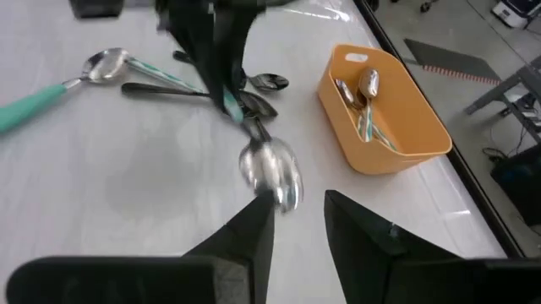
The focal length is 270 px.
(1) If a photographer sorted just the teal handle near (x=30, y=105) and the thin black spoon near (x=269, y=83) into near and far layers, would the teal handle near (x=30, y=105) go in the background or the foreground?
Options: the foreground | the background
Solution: the foreground
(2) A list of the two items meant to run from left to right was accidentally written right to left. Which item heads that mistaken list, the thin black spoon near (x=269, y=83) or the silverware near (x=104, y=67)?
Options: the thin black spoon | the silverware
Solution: the thin black spoon
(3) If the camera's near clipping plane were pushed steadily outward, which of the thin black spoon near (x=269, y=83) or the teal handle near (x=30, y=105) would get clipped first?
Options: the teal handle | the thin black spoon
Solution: the teal handle
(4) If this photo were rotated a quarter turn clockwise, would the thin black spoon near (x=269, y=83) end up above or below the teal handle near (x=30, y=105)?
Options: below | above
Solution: below
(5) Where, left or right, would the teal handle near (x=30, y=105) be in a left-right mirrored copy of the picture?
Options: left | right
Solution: right
